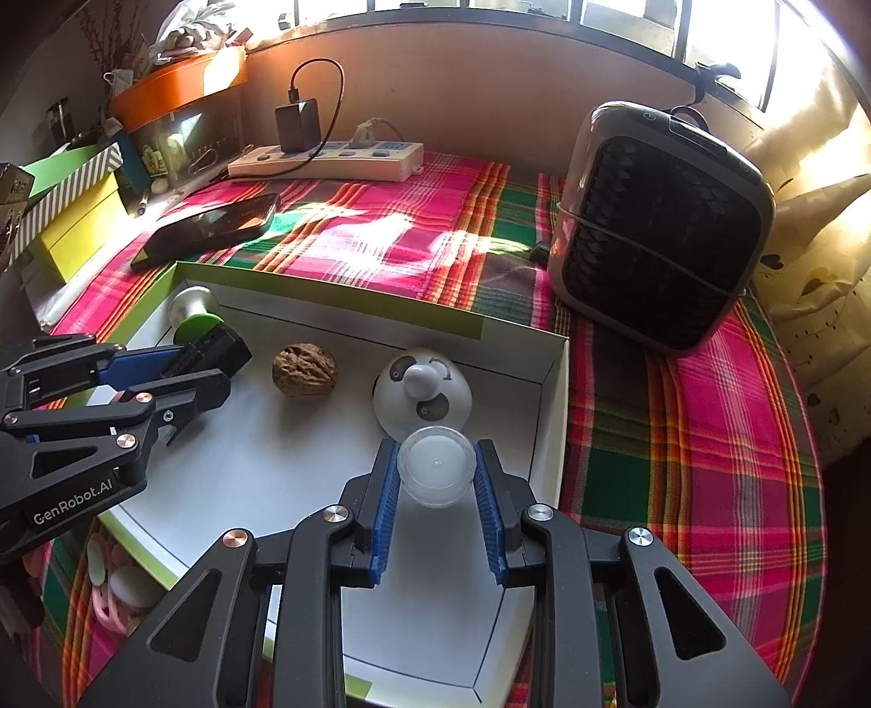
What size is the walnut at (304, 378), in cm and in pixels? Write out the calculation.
True size ≈ 2.5 cm
Edge pixels: (304, 342), (304, 400)
Size in the image = 400 − 342 = 58 px
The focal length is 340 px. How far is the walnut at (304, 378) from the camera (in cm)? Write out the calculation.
Depth = focal length × true size / size in the image = 340 × 2.5 / 58 = 14.7 cm
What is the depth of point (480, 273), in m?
0.213
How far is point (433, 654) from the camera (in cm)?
8.8
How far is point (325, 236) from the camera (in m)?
0.235
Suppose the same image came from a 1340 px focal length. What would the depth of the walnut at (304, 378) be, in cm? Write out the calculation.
Depth = focal length × true size / size in the image = 1340 × 2.5 / 58 = 57.8 cm
